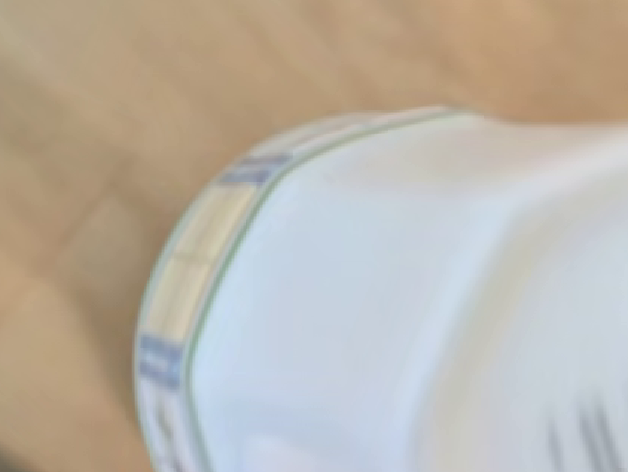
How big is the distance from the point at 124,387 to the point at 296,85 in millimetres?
62

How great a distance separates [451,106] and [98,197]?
7.0 centimetres

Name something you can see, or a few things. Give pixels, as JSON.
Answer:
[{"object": "white mug", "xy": [460, 359]}]

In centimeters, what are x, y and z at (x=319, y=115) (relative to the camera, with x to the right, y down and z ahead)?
(0.1, -2.3, 16.7)

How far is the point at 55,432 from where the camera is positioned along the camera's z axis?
0.148m

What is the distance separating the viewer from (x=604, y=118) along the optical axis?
0.616 ft

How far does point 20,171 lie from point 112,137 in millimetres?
16

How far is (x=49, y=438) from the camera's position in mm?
148

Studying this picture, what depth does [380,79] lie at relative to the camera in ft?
0.563

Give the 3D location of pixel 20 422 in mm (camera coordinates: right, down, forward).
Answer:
(-47, 30, 147)

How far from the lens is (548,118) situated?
18.3 centimetres

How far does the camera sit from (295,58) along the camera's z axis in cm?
16.6

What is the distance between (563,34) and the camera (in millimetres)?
186

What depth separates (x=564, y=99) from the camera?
0.185 metres
